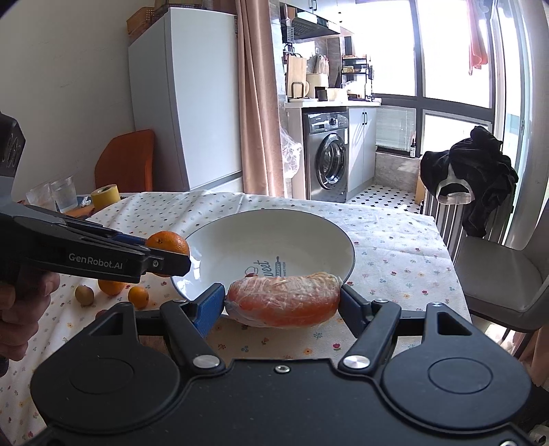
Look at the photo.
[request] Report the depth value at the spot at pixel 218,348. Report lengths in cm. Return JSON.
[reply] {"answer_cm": 20.8}
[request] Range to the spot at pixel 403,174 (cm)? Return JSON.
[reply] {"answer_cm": 248.9}
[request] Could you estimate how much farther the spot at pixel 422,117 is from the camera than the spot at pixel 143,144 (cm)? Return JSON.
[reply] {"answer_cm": 108.5}
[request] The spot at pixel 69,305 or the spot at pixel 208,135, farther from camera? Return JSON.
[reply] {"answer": "spot at pixel 208,135"}
